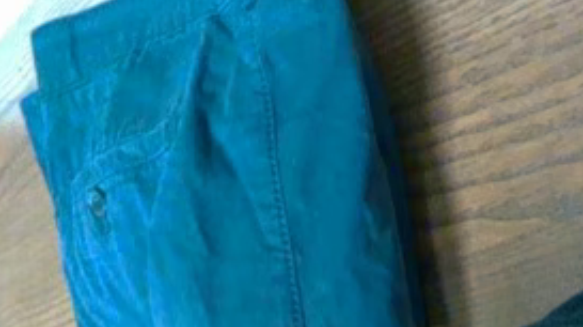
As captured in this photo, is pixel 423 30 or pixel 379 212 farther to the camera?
pixel 423 30

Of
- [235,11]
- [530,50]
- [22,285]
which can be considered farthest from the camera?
[22,285]

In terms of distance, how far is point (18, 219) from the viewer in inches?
25.90

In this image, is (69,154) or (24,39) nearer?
(69,154)

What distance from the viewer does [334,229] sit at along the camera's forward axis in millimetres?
271

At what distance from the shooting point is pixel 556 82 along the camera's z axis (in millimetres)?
282

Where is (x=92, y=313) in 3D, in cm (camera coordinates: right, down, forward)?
(-10.7, 8.3, 39.4)

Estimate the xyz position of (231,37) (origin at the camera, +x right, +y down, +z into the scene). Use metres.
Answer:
(-0.025, -0.054, 0.319)

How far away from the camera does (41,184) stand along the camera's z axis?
628mm

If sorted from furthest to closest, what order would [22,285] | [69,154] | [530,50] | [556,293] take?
1. [22,285]
2. [69,154]
3. [530,50]
4. [556,293]

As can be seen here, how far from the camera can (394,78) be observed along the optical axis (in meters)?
0.348

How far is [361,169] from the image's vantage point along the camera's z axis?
0.276 m

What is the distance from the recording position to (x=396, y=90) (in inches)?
13.66

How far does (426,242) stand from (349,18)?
10.8 cm

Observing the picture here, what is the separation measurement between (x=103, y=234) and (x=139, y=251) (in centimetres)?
3.0

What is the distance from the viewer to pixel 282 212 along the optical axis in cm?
28.1

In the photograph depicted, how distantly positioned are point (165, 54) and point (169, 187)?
0.077 m

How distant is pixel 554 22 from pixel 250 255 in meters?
0.159

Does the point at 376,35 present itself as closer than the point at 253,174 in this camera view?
No

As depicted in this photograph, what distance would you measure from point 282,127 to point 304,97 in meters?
0.015

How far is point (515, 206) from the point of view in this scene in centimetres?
28.9

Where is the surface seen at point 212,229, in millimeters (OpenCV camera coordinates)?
(-32, 28, 294)

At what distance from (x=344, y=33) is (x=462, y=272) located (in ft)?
0.381
